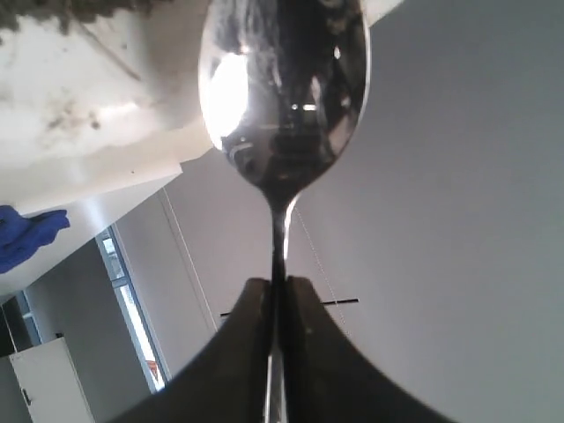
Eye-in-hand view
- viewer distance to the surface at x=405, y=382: 88.6 centimetres
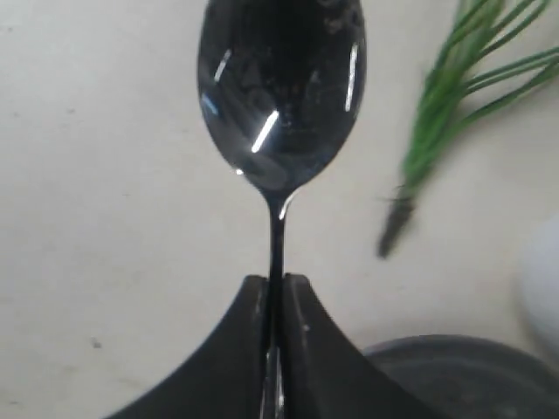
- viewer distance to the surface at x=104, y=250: 22.4 centimetres
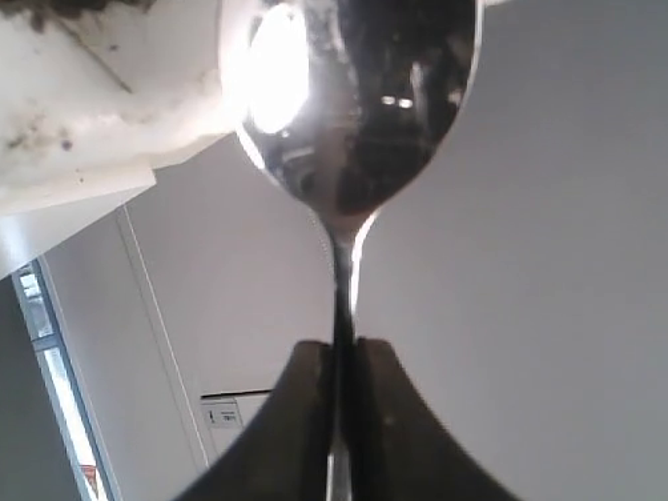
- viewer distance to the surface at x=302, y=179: 10.7 centimetres
